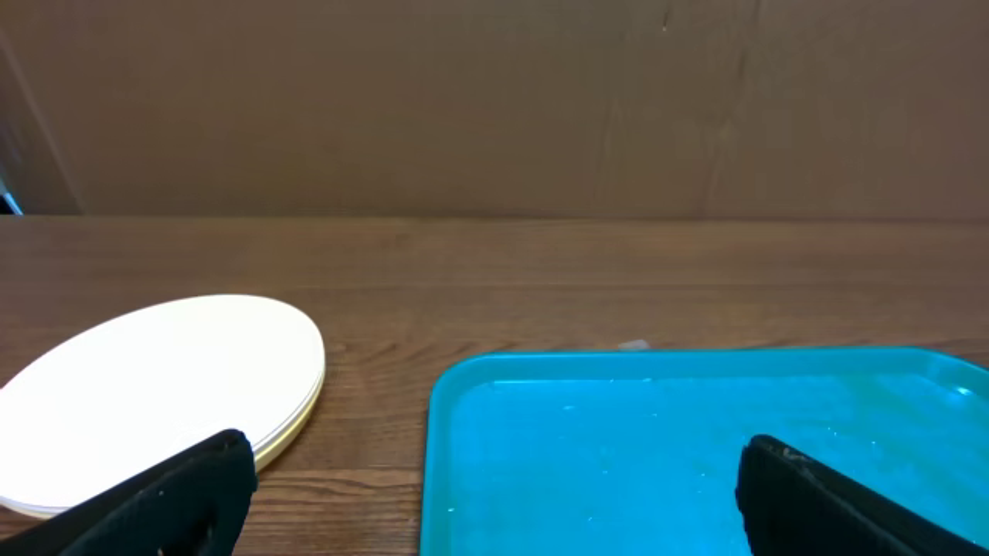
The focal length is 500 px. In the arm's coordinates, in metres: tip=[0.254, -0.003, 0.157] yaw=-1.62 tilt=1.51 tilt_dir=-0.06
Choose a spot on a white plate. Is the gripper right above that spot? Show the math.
White plate: pixel (201, 365)
Going straight down, the gripper lands: below the image
Error right in the image ~ -0.198 m
Error up in the image ~ 0.207 m
Image right, in the arm's axes = (cos(yaw), sin(yaw)) = (cos(-1.62), sin(-1.62)) = (-0.049, -0.999)
Image up, in the arm's axes = (-sin(yaw), cos(yaw)) = (0.999, -0.049)
Move = error right * image right + error up * image up = -0.198 * (-0.049, -0.999) + 0.207 * (0.999, -0.049) = (0.216, 0.188) m
Target = tip + move = (0.254, -0.003) + (0.216, 0.188) = (0.470, 0.185) m
Distance to move = sqrt(0.216**2 + 0.188**2) = 0.286 m
Lined up (within 0.02 m)? 0.286 >= 0.02, so no
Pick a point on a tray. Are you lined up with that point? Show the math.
Tray: pixel (584, 442)
Going straight down, the gripper lands: below the image
Error right in the image ~ 0.064 m
Error up in the image ~ 0.155 m
Image right, in the arm's axes = (cos(yaw), sin(yaw)) = (cos(-1.62), sin(-1.62)) = (-0.049, -0.999)
Image up, in the arm's axes = (-sin(yaw), cos(yaw)) = (0.999, -0.049)
Move = error right * image right + error up * image up = 0.064 * (-0.049, -0.999) + 0.155 * (0.999, -0.049) = (0.152, -0.072) m
Target = tip + move = (0.254, -0.003) + (0.152, -0.072) = (0.406, -0.075) m
Distance to move = sqrt(0.152**2 + (-0.072)**2) = 0.168 m
Lined up (within 0.02 m)? 0.168 >= 0.02, so no
